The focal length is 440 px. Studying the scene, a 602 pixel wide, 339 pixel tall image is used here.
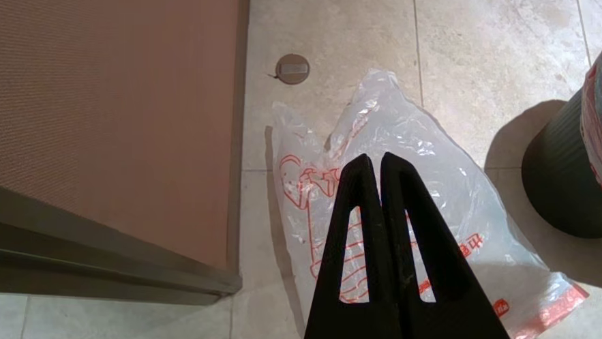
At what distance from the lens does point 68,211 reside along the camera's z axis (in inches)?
9.74

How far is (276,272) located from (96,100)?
45.1 cm

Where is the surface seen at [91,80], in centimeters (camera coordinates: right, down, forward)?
(-12.5, -5.3, 27.5)

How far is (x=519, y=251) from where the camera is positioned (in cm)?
61.8

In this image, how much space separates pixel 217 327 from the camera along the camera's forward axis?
667 mm

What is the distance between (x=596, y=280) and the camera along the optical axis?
63.3 cm

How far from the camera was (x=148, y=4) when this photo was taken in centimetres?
36.2

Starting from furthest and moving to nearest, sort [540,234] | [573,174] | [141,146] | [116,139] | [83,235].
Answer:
[540,234]
[573,174]
[141,146]
[116,139]
[83,235]

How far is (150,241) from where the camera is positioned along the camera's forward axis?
1.153 ft

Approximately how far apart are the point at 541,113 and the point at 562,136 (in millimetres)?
221

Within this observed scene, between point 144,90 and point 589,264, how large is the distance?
671mm

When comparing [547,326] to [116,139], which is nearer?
[116,139]

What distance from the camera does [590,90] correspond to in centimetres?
44.4

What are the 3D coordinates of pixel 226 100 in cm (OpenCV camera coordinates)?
(-10.7, -9.9, 64.8)

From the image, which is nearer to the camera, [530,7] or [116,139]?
[116,139]

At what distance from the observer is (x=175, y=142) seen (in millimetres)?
424

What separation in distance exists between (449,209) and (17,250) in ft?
1.70

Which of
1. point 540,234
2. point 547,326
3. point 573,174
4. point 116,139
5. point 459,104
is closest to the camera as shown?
point 116,139

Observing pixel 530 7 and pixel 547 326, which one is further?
pixel 530 7

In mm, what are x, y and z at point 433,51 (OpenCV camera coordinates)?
(238, -212, 784)

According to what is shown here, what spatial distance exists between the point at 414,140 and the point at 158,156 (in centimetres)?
37.3

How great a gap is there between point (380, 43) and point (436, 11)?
0.13 m

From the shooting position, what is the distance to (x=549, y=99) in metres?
0.74
